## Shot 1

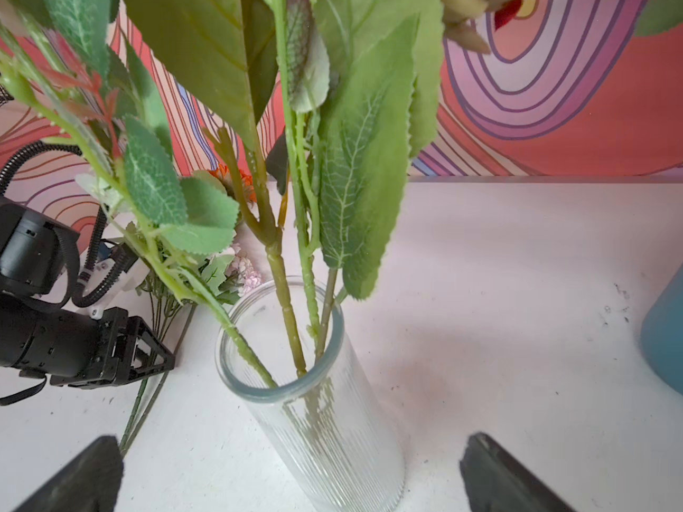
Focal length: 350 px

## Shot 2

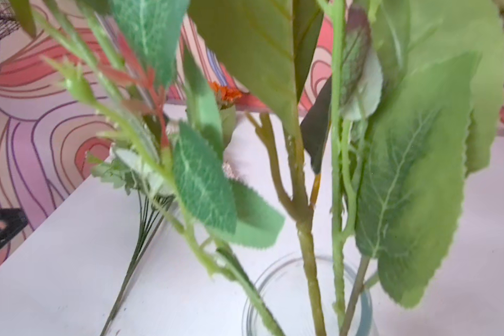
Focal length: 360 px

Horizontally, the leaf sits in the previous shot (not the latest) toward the left.
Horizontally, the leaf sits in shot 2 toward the right.
